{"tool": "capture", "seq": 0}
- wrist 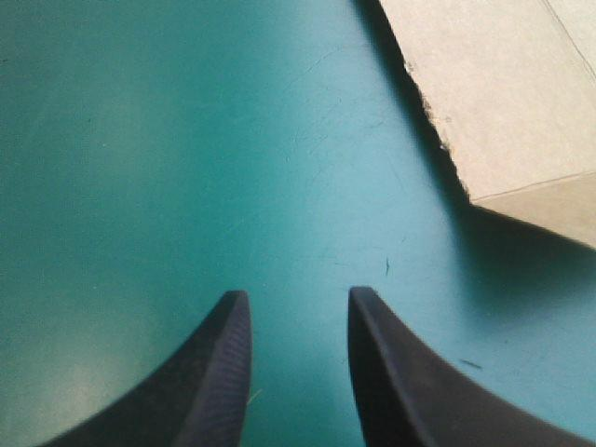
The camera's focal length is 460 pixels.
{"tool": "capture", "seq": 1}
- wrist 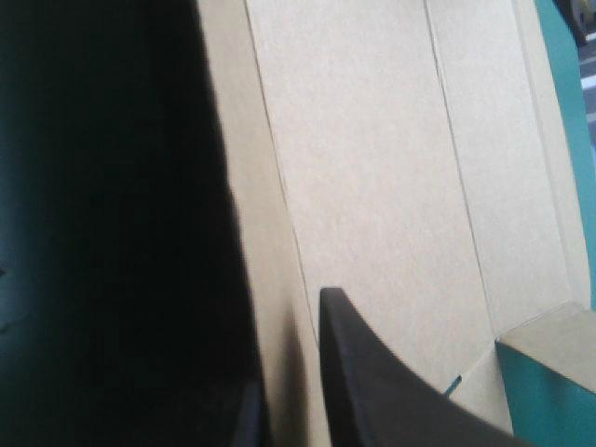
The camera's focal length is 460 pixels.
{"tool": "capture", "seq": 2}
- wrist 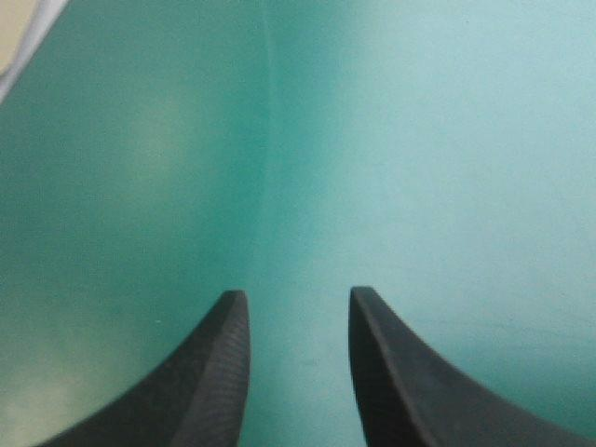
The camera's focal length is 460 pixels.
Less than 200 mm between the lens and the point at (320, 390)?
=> no
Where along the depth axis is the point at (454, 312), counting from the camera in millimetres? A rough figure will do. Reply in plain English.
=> From the viewpoint of this photo, the point at (454, 312) is 277 mm away.
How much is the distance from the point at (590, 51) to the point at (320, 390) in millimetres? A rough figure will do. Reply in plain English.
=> The estimated distance from the point at (320, 390) to the point at (590, 51) is 336 mm.
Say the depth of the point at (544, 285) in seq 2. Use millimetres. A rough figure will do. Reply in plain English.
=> The photo places the point at (544, 285) in seq 2 at a depth of 289 mm.
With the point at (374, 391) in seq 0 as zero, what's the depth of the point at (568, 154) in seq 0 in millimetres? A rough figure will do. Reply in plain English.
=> How much farther the point at (568, 154) in seq 0 is than the point at (374, 391) in seq 0 from the camera: 132 mm.
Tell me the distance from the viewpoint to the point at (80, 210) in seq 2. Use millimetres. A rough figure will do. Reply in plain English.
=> The distance between the camera and the point at (80, 210) in seq 2 comes out to 282 mm.
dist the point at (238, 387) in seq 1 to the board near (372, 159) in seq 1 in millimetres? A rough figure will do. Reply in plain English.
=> The point at (238, 387) in seq 1 and the board near (372, 159) in seq 1 are 175 mm apart.
